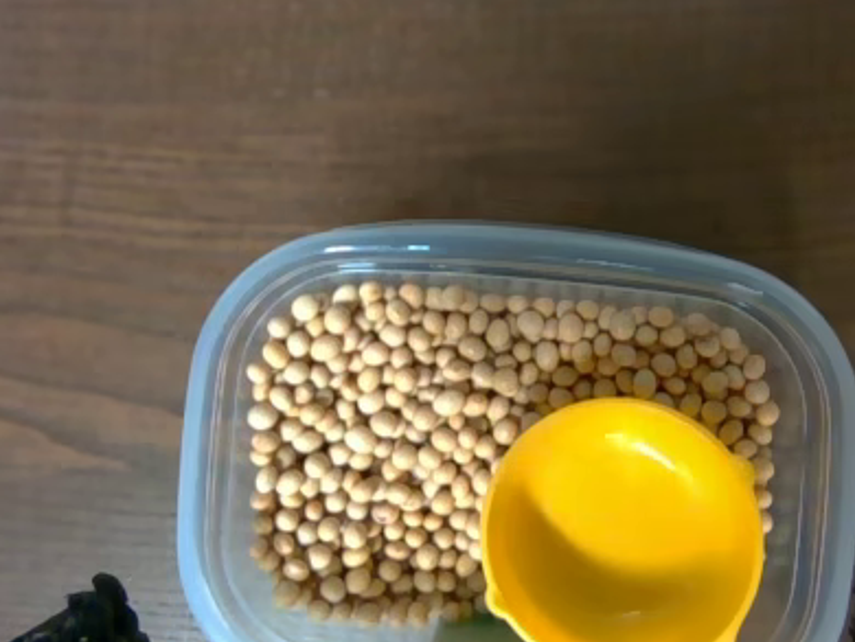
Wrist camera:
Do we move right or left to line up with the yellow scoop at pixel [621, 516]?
right
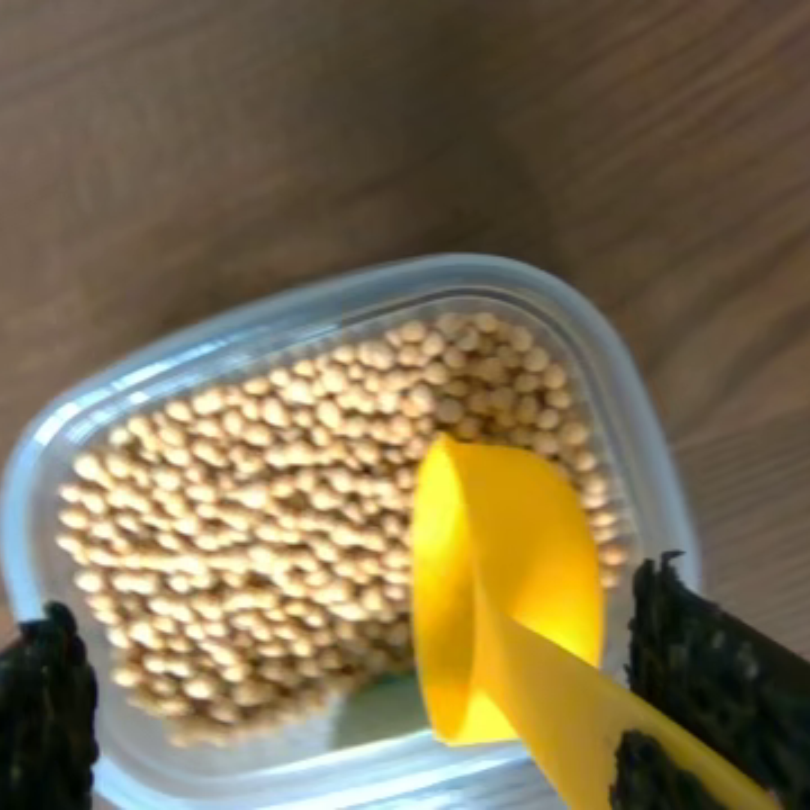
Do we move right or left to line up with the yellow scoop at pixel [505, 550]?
right
